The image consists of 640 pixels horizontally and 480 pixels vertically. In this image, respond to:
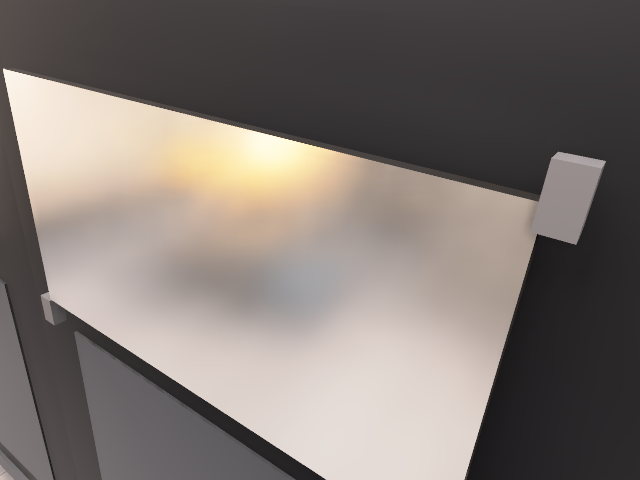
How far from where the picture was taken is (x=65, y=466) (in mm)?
1199

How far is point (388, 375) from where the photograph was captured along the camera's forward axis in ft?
1.414

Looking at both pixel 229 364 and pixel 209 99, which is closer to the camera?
pixel 209 99

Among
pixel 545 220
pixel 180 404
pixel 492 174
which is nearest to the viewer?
pixel 545 220

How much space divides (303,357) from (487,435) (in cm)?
18.9

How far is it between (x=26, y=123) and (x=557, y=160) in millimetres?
671

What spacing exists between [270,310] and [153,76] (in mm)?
299

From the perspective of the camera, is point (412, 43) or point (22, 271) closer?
point (412, 43)

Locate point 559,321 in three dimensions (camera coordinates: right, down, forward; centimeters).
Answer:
(18.6, 6.3, 37.0)

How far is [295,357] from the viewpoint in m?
0.496

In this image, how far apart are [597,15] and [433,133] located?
129mm

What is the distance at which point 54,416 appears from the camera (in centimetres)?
112.2

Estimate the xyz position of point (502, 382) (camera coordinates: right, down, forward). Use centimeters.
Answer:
(15.9, 12.4, 41.6)

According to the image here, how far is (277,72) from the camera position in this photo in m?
0.445

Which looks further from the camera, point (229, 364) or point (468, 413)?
point (229, 364)

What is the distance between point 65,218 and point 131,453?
0.503 m

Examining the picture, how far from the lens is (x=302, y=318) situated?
0.471 meters

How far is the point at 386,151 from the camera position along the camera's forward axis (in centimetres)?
40.7

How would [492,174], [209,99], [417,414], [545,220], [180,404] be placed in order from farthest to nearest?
1. [180,404]
2. [209,99]
3. [417,414]
4. [492,174]
5. [545,220]

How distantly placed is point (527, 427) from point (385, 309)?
6.42 inches

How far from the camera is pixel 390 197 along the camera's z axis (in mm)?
370

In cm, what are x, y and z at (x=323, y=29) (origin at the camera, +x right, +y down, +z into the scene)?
(0.3, -17.8, 40.4)

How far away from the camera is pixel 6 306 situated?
1051 mm
